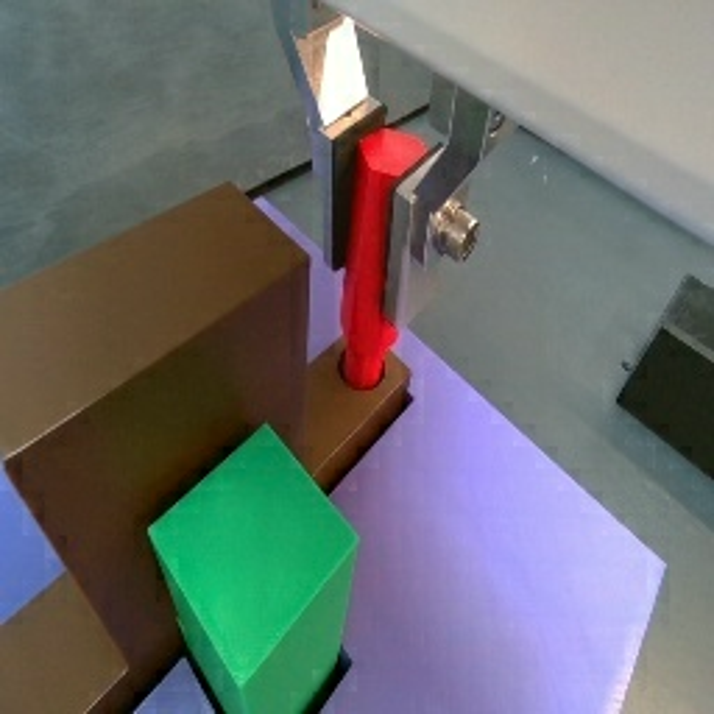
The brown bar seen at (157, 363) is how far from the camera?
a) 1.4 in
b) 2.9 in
b
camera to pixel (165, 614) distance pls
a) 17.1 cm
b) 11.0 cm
b
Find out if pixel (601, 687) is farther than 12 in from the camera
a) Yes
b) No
b
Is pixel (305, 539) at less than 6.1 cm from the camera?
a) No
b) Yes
a
